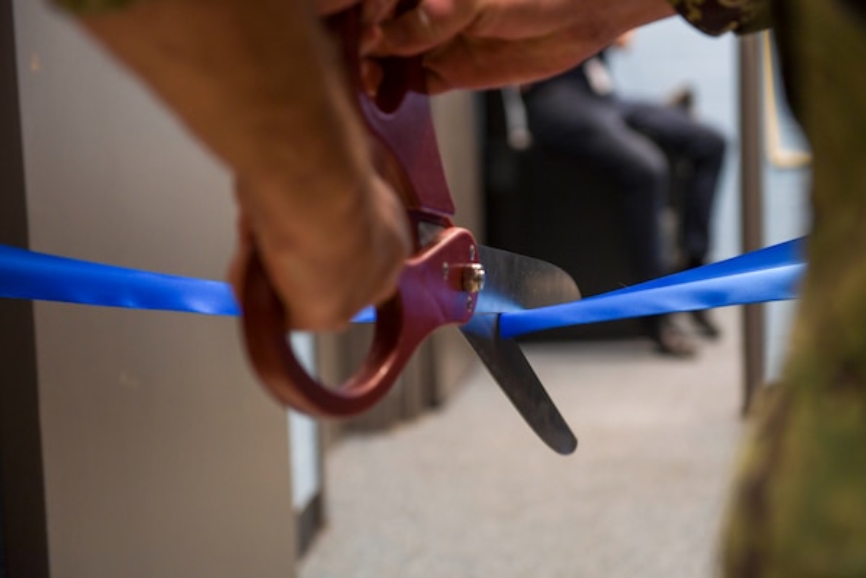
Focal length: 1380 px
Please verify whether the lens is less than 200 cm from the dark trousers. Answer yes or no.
no
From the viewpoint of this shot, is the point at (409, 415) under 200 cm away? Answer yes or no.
no
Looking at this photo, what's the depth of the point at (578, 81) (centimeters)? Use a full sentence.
From the lens, the point at (578, 81) is about 344 cm away.
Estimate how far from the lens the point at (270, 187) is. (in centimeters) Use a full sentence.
Looking through the camera, the point at (270, 187) is about 88 cm away.
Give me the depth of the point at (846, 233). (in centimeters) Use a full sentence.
Measured from the camera, the point at (846, 233) is 87 cm away.
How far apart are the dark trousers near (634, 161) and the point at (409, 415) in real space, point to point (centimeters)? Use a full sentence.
The distance of the dark trousers near (634, 161) from the point at (409, 415) is about 103 cm.
